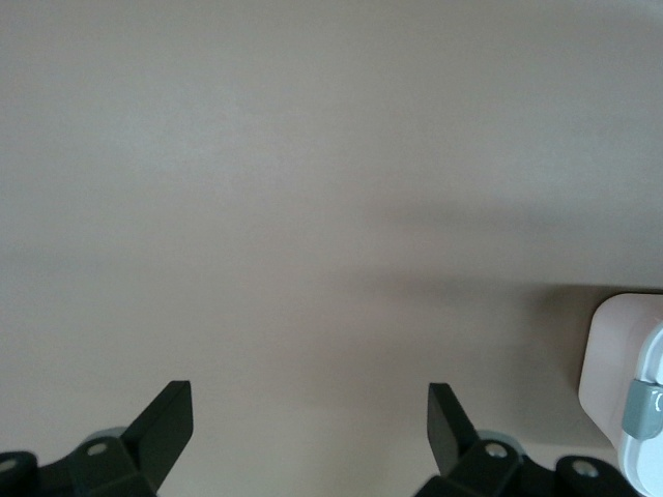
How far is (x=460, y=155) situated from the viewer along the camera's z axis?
1.789 feet

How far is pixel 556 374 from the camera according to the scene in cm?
60.3

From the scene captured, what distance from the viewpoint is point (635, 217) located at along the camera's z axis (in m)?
0.557

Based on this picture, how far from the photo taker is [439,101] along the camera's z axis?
0.533 meters

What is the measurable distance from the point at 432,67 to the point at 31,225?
60.2 cm

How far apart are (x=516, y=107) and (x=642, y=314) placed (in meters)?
0.301

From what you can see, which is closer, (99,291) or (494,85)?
(494,85)

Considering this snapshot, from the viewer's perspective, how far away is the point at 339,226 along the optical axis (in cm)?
56.6

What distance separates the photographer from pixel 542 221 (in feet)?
1.836

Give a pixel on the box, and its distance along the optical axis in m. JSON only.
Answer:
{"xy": [611, 374], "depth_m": 0.503}

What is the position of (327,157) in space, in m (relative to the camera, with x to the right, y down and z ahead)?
(-0.009, -0.130, 0.549)

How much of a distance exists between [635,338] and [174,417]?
51.9 centimetres

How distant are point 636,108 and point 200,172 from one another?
594 millimetres

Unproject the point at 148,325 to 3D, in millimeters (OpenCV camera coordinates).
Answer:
(-279, 109, 599)

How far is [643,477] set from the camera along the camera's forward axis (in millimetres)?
457

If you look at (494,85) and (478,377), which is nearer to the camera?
(494,85)

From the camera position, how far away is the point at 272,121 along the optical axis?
541mm

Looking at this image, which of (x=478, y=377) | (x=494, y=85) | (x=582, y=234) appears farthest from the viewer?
(x=478, y=377)
